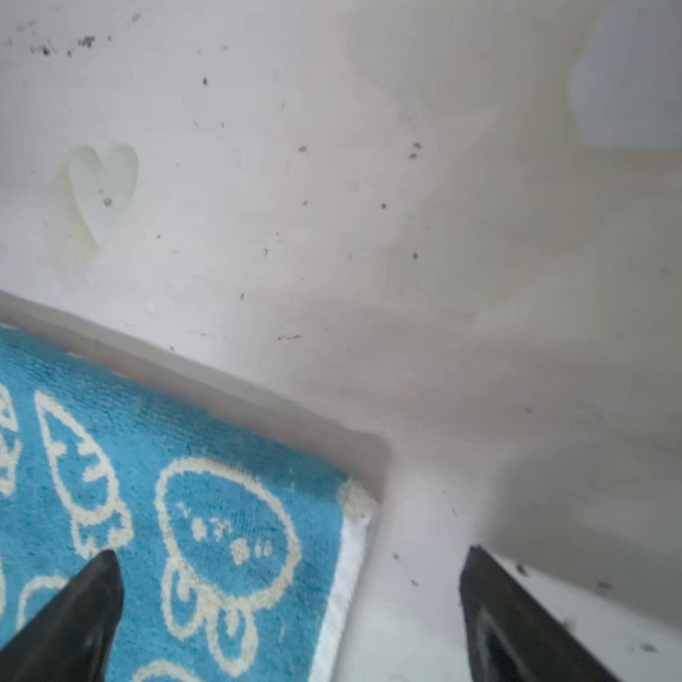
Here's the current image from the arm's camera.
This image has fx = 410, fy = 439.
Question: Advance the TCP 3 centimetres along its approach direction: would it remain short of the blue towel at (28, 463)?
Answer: yes

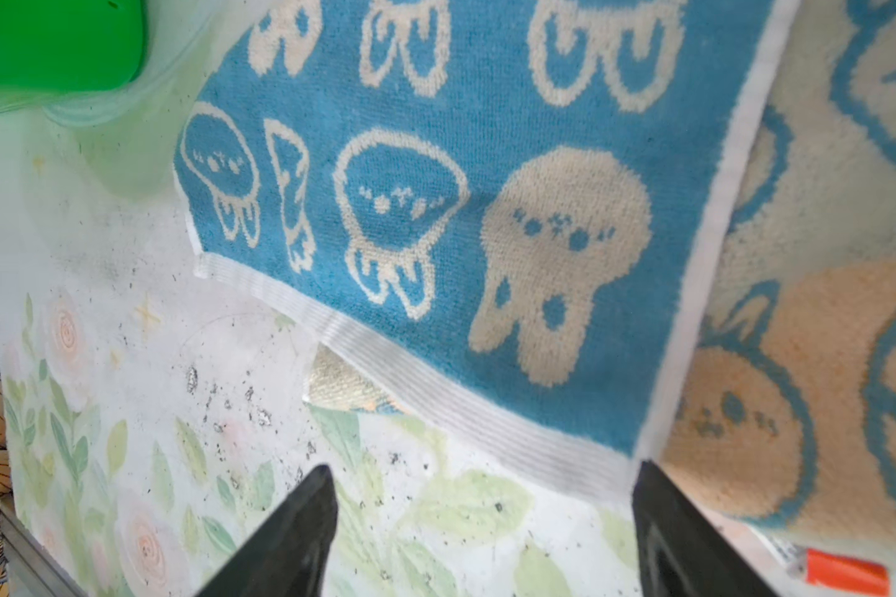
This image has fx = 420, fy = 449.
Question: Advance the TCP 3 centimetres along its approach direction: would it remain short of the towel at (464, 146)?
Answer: yes

